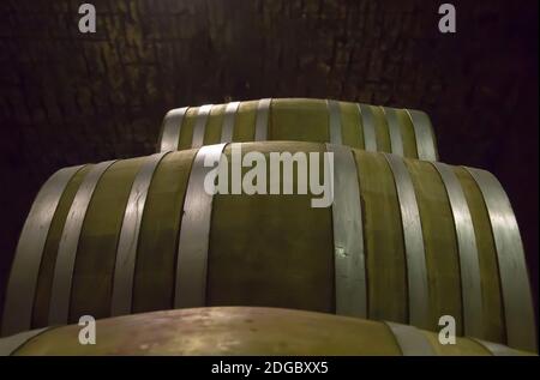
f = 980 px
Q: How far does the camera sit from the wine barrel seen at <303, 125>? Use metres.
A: 3.27 m.
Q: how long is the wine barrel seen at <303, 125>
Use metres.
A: 0.92 m.
